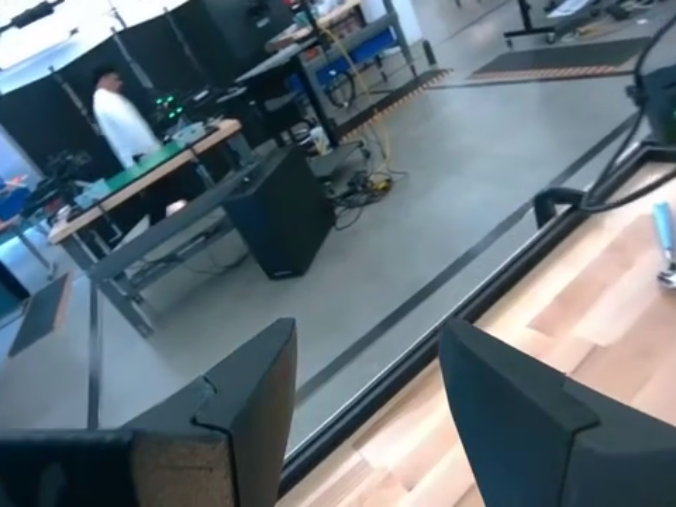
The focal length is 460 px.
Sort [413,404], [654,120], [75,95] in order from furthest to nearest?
[75,95]
[413,404]
[654,120]

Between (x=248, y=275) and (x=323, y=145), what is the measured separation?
148.2cm

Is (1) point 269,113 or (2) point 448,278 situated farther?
(1) point 269,113

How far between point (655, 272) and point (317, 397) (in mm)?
1576

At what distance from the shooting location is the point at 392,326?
2.059m

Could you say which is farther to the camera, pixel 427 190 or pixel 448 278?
pixel 427 190

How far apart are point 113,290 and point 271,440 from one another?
3380 mm

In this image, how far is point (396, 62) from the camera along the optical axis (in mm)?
5349

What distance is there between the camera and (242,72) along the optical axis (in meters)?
3.333

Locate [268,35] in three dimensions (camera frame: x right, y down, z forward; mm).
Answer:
(-521, -1618, 3382)

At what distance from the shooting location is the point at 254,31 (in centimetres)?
330.5

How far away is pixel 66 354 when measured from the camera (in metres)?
3.411

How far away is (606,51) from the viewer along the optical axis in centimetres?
356.9

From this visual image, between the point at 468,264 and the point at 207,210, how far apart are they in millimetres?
1675

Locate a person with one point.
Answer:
[127, 120]

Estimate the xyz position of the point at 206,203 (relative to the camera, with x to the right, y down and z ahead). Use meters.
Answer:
(-0.837, -0.316, 2.878)

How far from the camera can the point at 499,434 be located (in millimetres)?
77

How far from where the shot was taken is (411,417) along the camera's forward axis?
48.5cm
